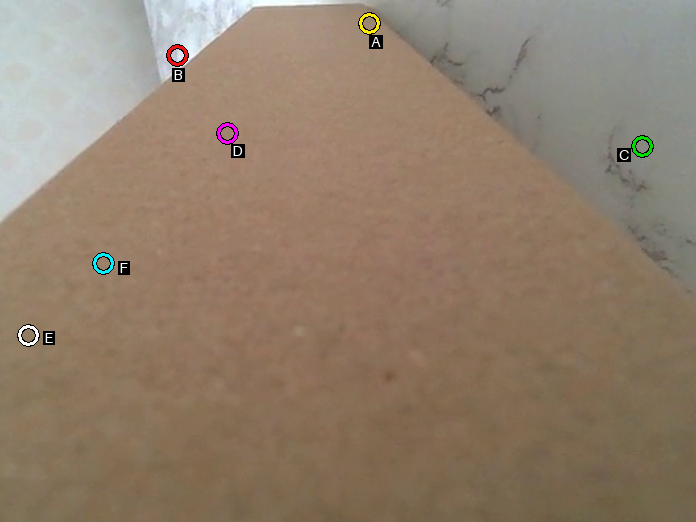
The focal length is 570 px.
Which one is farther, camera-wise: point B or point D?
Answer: That's point B.
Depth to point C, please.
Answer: 153 mm.
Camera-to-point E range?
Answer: It's roughly 58 mm from the lens.
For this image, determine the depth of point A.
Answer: Estimated at 218 mm.
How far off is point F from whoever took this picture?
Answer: Estimated at 71 mm.
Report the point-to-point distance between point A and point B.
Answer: roughly 414 mm
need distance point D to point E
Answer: Straight line: 64 mm.
